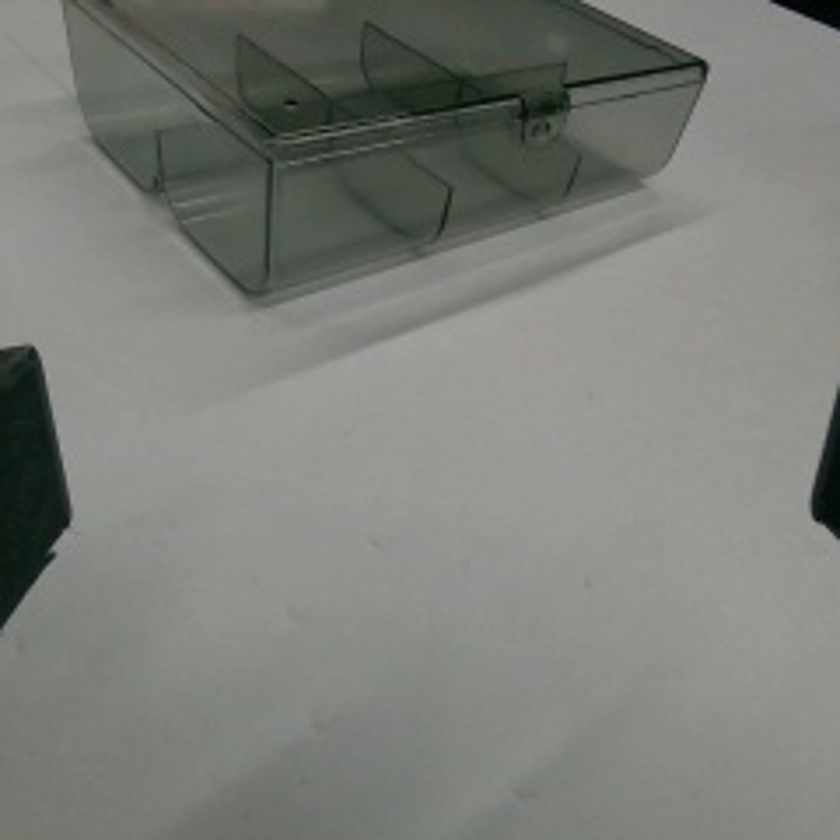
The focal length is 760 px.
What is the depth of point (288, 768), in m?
0.126
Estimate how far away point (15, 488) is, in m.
0.075
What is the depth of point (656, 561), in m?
0.170
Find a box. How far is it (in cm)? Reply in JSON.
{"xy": [355, 131], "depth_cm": 19.0}
